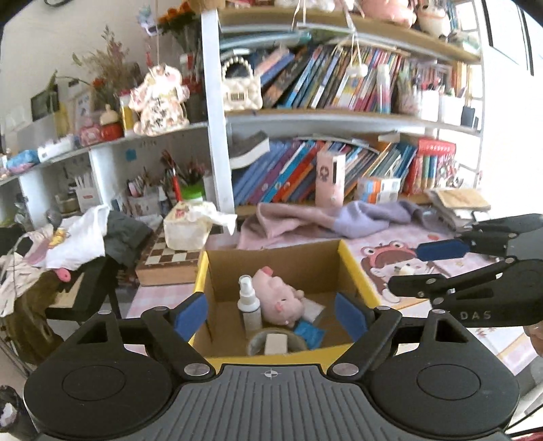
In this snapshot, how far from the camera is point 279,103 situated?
2.135 ft

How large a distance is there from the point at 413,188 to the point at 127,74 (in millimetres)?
1055

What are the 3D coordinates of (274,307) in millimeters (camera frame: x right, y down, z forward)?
(2, 106, 361)

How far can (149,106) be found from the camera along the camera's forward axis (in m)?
0.508

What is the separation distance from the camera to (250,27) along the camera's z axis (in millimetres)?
528

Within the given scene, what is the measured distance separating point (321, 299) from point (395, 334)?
387mm

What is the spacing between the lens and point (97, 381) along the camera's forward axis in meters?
0.046

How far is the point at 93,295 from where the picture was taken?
45.6 centimetres

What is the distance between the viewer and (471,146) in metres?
0.728

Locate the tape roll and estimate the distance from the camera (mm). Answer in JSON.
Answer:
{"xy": [256, 341], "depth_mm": 337}

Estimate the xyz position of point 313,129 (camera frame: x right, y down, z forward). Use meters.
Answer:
(0.143, -0.373, 0.837)

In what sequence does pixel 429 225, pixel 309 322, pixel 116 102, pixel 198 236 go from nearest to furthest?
pixel 309 322 → pixel 198 236 → pixel 116 102 → pixel 429 225

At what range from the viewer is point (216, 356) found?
1.162ft

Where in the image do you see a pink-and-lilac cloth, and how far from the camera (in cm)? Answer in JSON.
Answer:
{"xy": [322, 220], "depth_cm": 62.9}

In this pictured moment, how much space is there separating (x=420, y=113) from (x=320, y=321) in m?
0.655

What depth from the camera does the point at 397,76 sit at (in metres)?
0.610

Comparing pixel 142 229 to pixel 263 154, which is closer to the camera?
pixel 142 229

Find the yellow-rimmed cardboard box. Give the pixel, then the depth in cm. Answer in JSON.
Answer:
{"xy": [272, 258], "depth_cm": 42.5}

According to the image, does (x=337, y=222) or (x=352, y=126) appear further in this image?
(x=352, y=126)

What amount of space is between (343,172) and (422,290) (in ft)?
1.911
